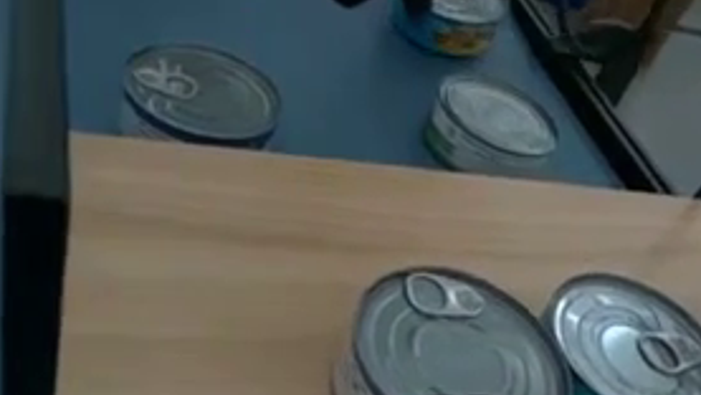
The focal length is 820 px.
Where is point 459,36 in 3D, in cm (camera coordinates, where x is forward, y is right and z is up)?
(63.3, 8.2, 11.9)

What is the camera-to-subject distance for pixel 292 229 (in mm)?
366

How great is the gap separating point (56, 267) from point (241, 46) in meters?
0.416

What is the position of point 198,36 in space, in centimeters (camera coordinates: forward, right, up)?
(54.8, -9.7, 10.2)

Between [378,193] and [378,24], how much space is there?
272 mm

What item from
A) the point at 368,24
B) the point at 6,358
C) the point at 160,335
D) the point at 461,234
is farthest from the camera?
the point at 368,24

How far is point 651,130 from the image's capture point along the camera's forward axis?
8.571ft

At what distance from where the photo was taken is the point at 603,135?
2.023 ft

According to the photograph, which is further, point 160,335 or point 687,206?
point 687,206

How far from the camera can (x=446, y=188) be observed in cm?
43.1

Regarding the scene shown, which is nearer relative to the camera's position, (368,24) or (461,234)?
(461,234)

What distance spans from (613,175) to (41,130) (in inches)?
19.58

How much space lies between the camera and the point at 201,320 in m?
0.309

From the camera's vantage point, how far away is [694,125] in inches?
108.08

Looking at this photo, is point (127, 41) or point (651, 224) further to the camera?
point (127, 41)

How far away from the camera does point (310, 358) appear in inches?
12.27

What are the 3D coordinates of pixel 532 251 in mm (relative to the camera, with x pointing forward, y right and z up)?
(413, 92, -28)

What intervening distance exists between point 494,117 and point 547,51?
7.39 inches

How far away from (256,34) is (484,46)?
18.8cm

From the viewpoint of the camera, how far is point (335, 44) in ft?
1.970

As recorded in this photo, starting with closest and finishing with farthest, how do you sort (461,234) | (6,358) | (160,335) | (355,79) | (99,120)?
(6,358) → (160,335) → (461,234) → (99,120) → (355,79)

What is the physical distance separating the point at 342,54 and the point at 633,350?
1.077 feet

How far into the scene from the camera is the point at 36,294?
0.158 meters
